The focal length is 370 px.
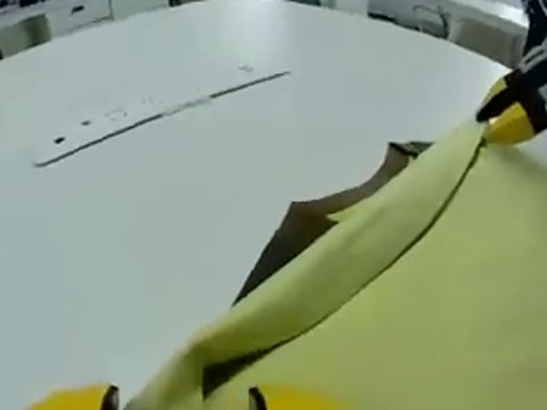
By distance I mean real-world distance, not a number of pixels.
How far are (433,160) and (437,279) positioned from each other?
0.362ft

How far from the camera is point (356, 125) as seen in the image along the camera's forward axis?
0.32m

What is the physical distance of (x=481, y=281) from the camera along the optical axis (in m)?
0.18

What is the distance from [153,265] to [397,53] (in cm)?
50.5

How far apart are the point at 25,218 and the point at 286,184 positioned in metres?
0.18

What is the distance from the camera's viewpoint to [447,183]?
0.799 feet

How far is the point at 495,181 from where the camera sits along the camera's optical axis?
0.840 ft

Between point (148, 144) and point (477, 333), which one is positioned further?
point (148, 144)

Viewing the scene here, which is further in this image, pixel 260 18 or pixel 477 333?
pixel 260 18

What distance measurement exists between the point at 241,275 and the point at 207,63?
1.122 feet

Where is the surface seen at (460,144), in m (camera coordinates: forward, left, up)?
(0.287, -0.163, 0.052)

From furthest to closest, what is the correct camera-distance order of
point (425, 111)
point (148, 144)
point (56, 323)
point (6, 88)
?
point (6, 88), point (425, 111), point (148, 144), point (56, 323)

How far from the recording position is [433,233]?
207mm

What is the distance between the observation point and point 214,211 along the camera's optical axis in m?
0.22

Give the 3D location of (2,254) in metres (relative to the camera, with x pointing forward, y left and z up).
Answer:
(0.183, 0.165, -0.029)

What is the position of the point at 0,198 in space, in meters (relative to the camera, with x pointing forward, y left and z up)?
(0.226, 0.204, 0.008)

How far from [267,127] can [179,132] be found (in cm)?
7.3

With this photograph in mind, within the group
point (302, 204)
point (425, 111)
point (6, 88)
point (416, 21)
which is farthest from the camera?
point (416, 21)

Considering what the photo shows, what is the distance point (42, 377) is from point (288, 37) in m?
0.57

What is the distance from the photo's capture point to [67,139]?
0.960ft

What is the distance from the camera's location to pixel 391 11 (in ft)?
14.60

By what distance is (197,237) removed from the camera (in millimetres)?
203

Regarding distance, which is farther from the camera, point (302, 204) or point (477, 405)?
point (302, 204)
